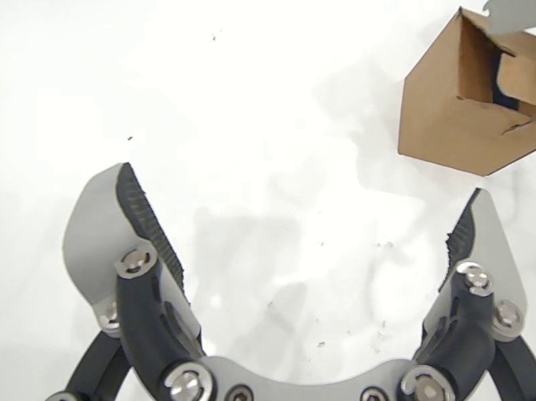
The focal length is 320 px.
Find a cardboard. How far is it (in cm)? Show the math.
Location: (460, 121)
Edges: (478, 174), (530, 34)
Size in the image = √((530 - 478)² + (174 - 34)²) = 149 px
True size ≈ 10.8 cm
Depth = focal length · true size / size in the image = 320 · 10.8 / 149 = 23.2 cm
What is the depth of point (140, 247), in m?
0.078
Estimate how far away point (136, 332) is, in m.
0.064
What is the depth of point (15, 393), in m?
0.157
